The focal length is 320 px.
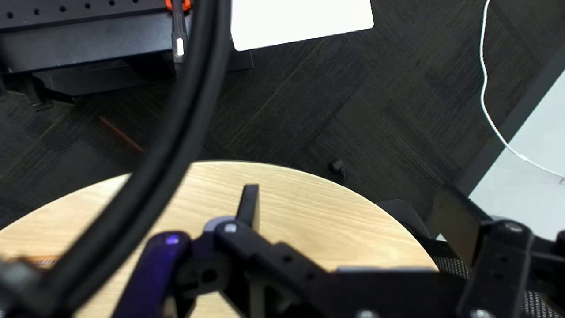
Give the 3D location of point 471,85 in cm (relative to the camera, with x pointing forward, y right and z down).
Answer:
(142.6, 81.8, -32.9)

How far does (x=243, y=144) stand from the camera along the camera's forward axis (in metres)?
1.203

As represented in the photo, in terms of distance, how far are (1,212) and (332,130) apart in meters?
1.147

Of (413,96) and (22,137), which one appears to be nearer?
(22,137)

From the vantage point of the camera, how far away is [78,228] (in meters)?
0.416

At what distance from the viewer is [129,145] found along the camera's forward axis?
1096 millimetres

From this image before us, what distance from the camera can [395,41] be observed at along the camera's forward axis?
4.313 ft

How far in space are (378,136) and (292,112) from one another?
0.384 metres

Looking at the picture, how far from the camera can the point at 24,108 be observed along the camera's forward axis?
39.73 inches

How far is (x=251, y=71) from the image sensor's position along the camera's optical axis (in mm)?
1184

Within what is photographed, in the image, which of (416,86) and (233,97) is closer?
(233,97)

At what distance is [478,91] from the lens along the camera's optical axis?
56.61 inches

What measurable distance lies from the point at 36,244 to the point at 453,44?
5.052ft

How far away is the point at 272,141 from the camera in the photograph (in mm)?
1231

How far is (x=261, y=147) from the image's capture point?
1.223 m

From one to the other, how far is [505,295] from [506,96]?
5.670 feet

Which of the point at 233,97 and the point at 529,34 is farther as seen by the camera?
the point at 529,34

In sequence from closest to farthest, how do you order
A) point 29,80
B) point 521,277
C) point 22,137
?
point 521,277 → point 29,80 → point 22,137

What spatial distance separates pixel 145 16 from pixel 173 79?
0.757 meters

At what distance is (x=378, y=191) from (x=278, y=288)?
4.426 feet

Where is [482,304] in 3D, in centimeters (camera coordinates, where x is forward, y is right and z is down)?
(7.3, 4.5, 3.3)

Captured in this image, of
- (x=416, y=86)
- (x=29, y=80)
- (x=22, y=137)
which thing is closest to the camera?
(x=29, y=80)

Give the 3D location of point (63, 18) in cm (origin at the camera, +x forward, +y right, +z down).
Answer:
(35.4, -24.2, -15.5)
